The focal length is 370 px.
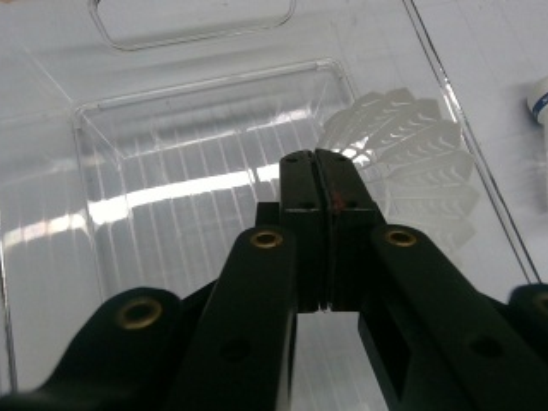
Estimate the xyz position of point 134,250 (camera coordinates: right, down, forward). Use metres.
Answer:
(-0.066, 0.022, 0.179)

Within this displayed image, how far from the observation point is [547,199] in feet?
0.671

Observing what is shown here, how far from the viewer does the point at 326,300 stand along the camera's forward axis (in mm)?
93

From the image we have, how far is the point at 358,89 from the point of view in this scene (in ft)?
0.709

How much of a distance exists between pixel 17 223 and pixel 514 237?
0.253 metres

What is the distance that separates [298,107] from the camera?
8.25 inches

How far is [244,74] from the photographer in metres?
0.213

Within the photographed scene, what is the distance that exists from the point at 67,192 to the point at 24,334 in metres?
0.066

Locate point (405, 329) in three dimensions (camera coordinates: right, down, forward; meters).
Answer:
(0.023, 0.022, 0.063)

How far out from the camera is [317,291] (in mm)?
91

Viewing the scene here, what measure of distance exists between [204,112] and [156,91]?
1.13 inches

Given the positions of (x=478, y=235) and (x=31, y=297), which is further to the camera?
(x=478, y=235)

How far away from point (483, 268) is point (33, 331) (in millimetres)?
218

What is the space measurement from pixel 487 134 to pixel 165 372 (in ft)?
0.736

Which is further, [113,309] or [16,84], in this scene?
[16,84]

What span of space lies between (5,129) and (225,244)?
126 mm

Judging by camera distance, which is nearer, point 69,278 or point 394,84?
point 69,278

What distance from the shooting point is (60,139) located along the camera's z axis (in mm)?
193

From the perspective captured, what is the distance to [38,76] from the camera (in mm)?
203

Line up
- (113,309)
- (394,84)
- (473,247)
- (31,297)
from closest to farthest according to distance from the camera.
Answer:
(113,309) → (31,297) → (473,247) → (394,84)

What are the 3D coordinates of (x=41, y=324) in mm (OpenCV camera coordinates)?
(-102, 52, 167)

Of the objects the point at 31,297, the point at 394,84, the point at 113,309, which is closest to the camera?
the point at 113,309

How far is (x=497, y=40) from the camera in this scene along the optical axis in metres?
0.236
